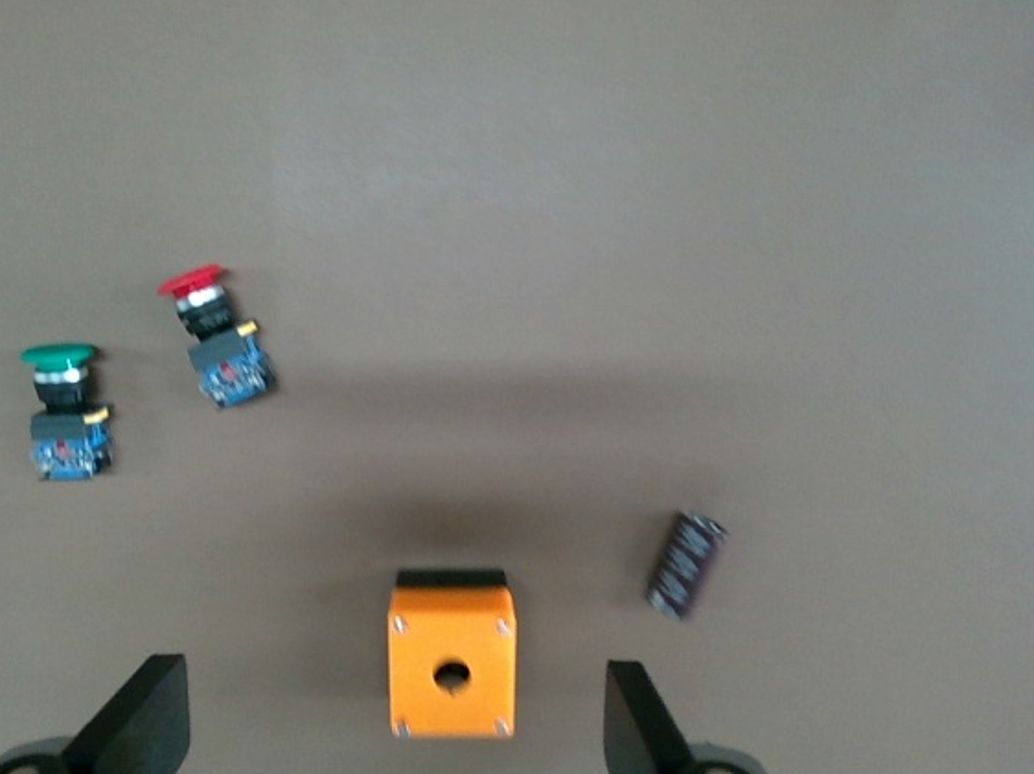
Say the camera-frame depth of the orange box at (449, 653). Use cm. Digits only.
40.9
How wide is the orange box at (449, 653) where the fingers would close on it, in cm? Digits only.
7.4
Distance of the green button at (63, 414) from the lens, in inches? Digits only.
16.2
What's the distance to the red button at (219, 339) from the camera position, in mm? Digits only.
403
